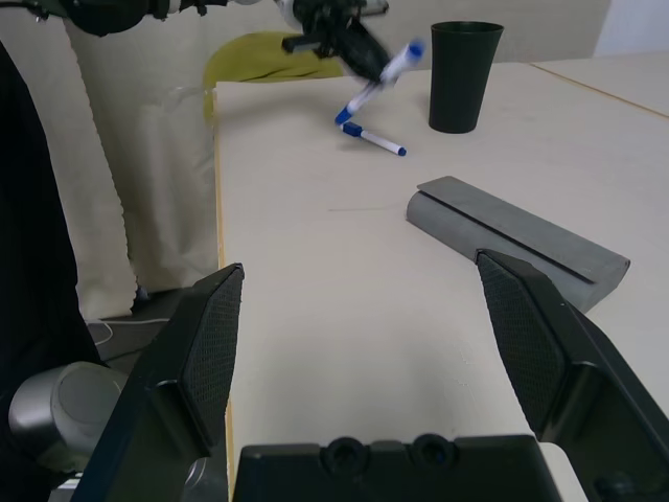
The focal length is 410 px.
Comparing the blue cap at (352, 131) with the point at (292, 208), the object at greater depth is the blue cap at (352, 131).
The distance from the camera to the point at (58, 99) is 906 mm.
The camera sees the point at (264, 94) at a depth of 672 mm.
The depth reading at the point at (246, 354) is 258 mm.
